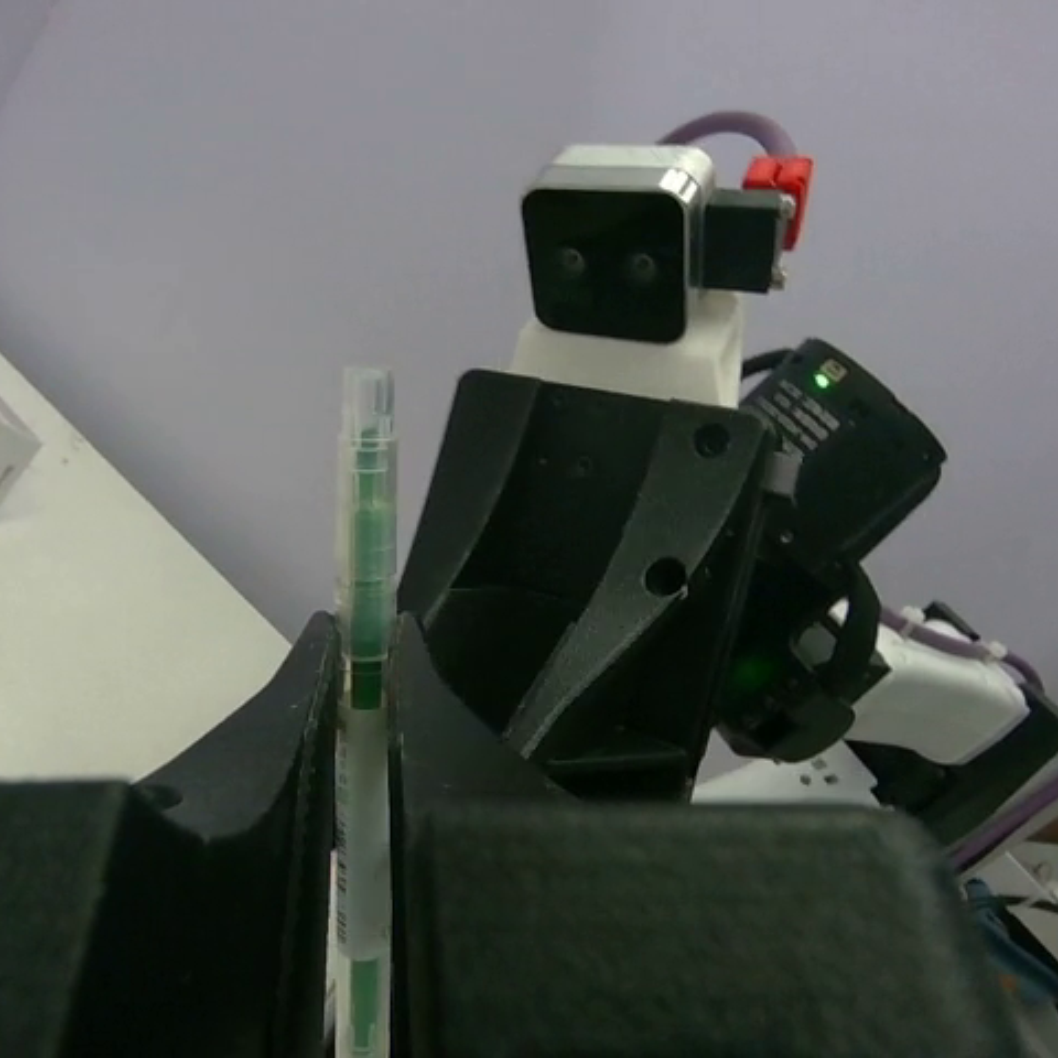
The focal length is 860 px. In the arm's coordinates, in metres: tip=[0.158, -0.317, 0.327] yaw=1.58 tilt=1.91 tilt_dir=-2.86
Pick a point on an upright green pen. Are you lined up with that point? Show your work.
Upright green pen: pixel (366, 578)
Where the gripper would land if lowered vertically: (360, 677)
Gap right in the picture ≈ -0.010 m
Gap up in the picture ≈ -0.001 m
Picture right, in the arm's axes = (cos(yaw), sin(yaw)) = (cos(1.58), sin(1.58)) = (-0.009, 1.000)
Picture up, in the arm's axes = (-sin(yaw), cos(yaw)) = (-1.000, -0.009)
Move = gap right · picture right + gap up · picture up = -0.010 · (-0.009, 1.000) + (-0.001) · (-1.000, -0.009) = (0.001, -0.010) m
Target = tip + move = (0.158, -0.317) + (0.001, -0.010) = (0.159, -0.327) m
Distance to move = √(0.001² + (-0.010)²) = 0.010 m
Lined up (within 0.02 m)? 0.010 < 0.02, so yes
